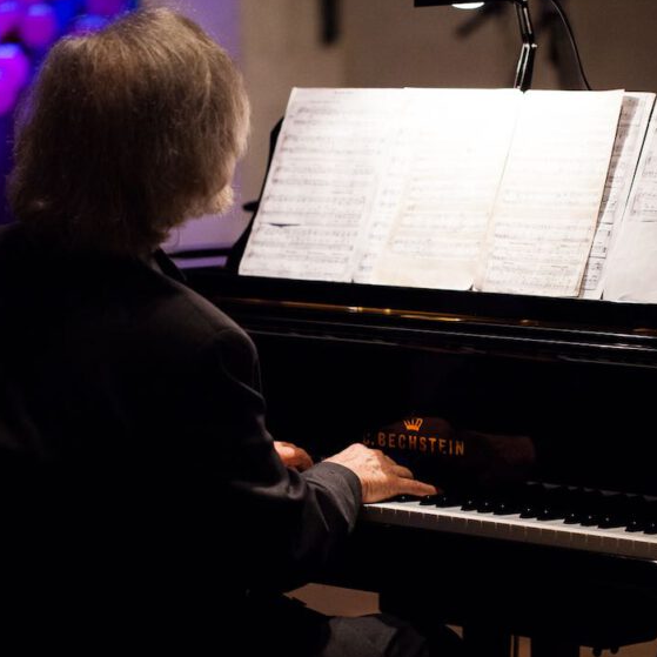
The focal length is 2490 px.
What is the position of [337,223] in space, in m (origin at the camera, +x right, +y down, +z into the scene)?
(0.02, -0.20, 4.69)

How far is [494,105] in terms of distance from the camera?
469 cm

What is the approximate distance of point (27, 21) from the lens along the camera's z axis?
337 inches

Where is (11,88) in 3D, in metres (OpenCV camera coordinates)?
(-1.09, -0.82, 8.57)

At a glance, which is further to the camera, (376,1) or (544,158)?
(376,1)

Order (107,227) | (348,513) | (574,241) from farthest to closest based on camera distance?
(574,241), (348,513), (107,227)

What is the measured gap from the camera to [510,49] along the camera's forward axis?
22.7 feet

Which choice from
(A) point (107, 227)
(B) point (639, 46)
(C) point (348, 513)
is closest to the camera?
(A) point (107, 227)

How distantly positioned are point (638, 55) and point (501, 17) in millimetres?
547

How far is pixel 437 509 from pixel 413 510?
48 mm

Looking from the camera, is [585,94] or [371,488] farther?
[585,94]

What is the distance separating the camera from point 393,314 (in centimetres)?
424

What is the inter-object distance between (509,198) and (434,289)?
23 centimetres

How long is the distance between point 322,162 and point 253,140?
3.33m

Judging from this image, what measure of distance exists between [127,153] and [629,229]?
160 centimetres

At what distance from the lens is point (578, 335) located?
386 cm

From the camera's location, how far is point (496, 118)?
464 cm

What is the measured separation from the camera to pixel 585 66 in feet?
21.8

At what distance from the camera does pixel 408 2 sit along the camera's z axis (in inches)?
281

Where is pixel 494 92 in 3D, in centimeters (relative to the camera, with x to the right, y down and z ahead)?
(31, -45, 473)

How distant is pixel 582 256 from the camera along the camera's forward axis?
420 centimetres

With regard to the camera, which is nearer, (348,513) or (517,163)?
(348,513)

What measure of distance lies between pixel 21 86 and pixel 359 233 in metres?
4.18
